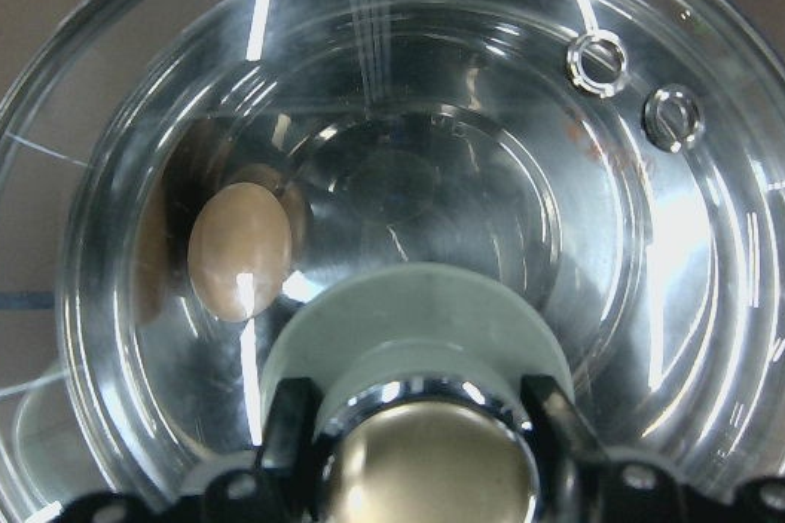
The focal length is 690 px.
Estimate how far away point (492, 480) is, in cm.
13.7
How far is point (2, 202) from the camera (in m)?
0.193
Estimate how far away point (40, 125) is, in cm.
19.6
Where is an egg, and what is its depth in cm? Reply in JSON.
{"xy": [240, 239], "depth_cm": 25.8}
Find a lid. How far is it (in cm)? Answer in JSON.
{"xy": [466, 76], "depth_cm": 25.5}
